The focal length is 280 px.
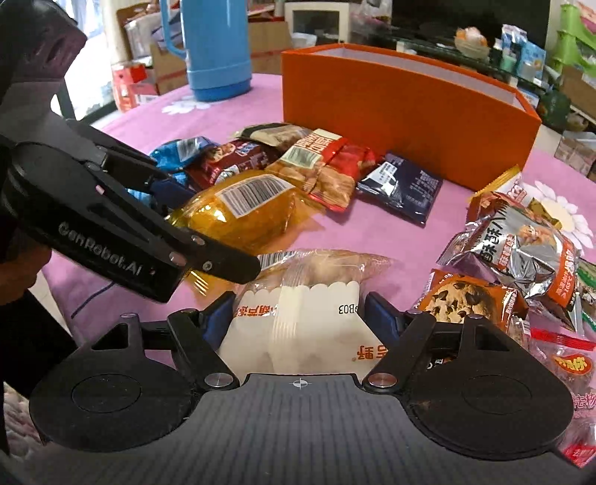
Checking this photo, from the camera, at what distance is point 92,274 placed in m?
0.17

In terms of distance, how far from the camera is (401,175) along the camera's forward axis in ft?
0.76

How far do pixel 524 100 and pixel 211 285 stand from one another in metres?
0.38

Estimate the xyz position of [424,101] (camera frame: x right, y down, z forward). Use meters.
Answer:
(0.111, -0.126, 0.221)

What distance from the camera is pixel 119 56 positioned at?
1342 millimetres

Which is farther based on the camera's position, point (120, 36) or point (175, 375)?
point (120, 36)

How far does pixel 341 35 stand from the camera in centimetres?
138.7

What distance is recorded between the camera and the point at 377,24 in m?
1.26

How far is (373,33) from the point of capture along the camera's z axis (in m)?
1.30

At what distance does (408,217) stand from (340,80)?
15.6cm

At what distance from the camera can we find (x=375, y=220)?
216 mm

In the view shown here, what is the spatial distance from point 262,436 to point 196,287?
14.2 cm

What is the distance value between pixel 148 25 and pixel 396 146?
71.44 inches

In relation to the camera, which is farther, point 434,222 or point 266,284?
point 434,222

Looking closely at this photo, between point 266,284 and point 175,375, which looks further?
point 266,284

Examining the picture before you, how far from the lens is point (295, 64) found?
0.873 ft

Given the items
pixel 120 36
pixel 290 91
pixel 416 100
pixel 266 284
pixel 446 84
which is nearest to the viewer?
pixel 266 284

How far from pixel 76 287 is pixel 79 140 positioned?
0.409ft

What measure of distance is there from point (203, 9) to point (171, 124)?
219 mm

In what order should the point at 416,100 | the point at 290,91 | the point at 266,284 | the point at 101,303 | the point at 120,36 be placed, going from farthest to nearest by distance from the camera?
1. the point at 120,36
2. the point at 290,91
3. the point at 416,100
4. the point at 101,303
5. the point at 266,284

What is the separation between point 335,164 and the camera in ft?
0.75

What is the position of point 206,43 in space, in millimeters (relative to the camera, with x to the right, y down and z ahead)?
(-168, -332, 374)

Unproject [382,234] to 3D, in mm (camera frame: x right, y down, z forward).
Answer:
(59, -1, 205)
